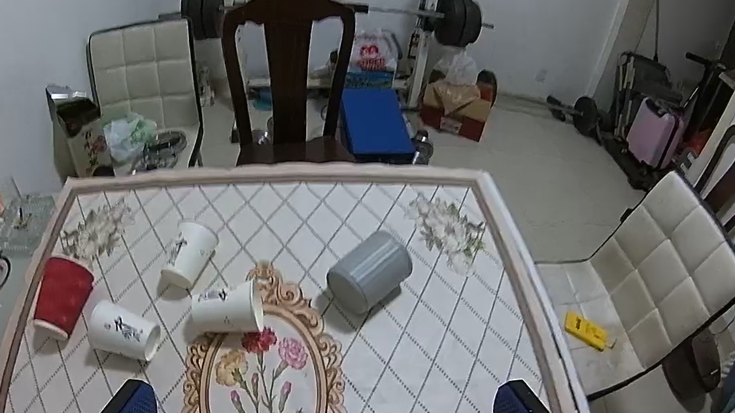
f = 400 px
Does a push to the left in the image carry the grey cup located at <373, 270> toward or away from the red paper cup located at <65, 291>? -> toward
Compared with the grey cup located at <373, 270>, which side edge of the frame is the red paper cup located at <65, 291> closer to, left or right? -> left
